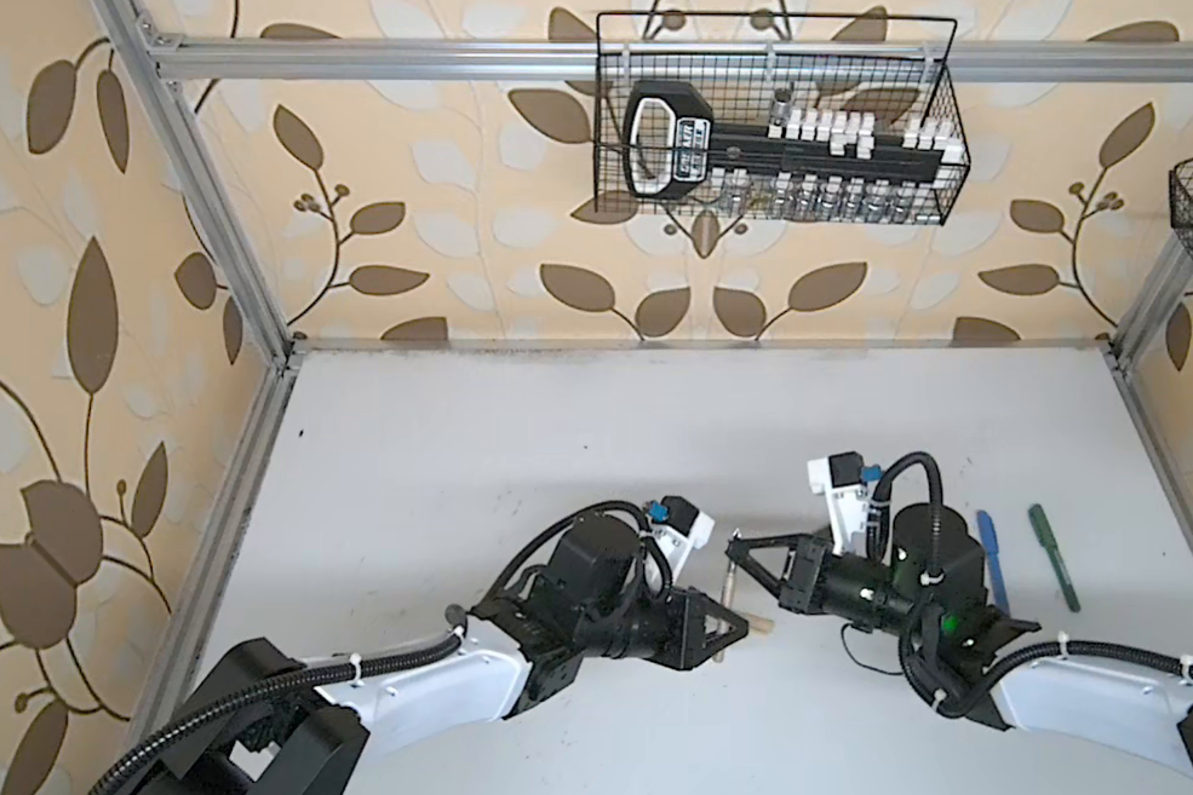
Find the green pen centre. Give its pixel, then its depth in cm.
(1037, 514), 104.6 cm
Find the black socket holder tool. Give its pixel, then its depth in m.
(671, 144), 0.850 m
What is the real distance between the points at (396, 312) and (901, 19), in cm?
73.1
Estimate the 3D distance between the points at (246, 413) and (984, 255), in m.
1.00
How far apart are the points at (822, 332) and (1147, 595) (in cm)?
50.9
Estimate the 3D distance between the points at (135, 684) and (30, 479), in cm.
28.5
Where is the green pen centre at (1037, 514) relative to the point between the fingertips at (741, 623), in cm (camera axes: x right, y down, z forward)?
36.9, -8.4, 20.9
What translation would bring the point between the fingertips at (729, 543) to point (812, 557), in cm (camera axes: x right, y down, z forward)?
6.1, 0.0, -9.1
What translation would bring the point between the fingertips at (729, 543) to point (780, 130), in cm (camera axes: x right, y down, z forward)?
4.7, -38.7, -0.5
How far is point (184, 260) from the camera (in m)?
1.06
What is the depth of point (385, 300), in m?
1.21
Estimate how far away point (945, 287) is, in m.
1.19
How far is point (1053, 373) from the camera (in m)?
1.19
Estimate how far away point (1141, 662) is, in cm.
54.6
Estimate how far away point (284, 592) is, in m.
1.00
